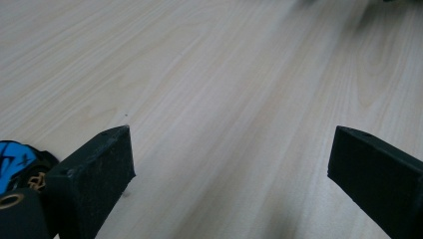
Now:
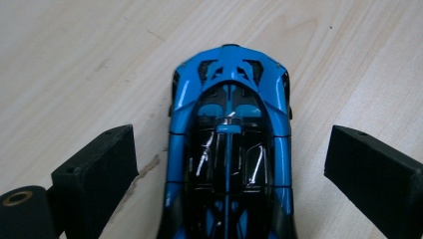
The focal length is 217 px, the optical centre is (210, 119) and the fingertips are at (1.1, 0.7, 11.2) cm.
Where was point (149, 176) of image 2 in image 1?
out of view
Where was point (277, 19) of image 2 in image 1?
[82, 110]
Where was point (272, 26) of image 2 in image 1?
[75, 116]
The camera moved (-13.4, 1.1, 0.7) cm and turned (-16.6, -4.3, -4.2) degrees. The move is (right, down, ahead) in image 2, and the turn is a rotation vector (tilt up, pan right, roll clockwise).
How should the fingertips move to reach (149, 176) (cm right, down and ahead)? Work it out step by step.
In image 1: out of view, so can't triangulate
Estimated depth ~ 13.1 cm
Right of the camera = (x - centre x) * depth / focal length = (149 - 210) * 13.1 / 217 = -3.7 cm
Down from the camera = (y - centre y) * depth / focal length = (176 - 119) * 13.1 / 217 = 3.4 cm
From the fingertips = (right, down, depth) - fingertips = (-3.7, 3.4, 13.1) - (1.1, 0.7, 11.2) = (-4.8, 2.7, 1.9) cm
Between the fingers? no
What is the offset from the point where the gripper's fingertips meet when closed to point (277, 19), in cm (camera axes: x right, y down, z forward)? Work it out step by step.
In image 1: (82, 110)
Lens distortion: small
Corrected for the turn = (82, 110) rotated by (16.6, 4.3, 4.2) degrees = (99, 37)
Shift in x = 99 - 277 = -178 px
Pixels from centre = 99 - 210 = -111 px
Depth = (focal length * move right - pixels from centre * move ahead) / shift = (217 * (-13.4) - (-111) * 0.7) / (-178) = (-2907.8 - (-77.7)) / (-178) = -2830.1 / (-178) = 15.9 cm
Right of the camera = (x - centre x) * depth / focal length = (277 - 210) * 15.9 / 217 = 4.9 cm
Down from the camera = (y - centre y) * depth / focal length = (19 - 119) * 15.9 / 217 = -7.3 cm
From the fingertips = (right, down, depth) - fingertips = (4.9, -7.3, 15.9) - (1.1, 0.7, 11.2) = (3.8, -8.0, 4.7) cm
Between the fingers? no
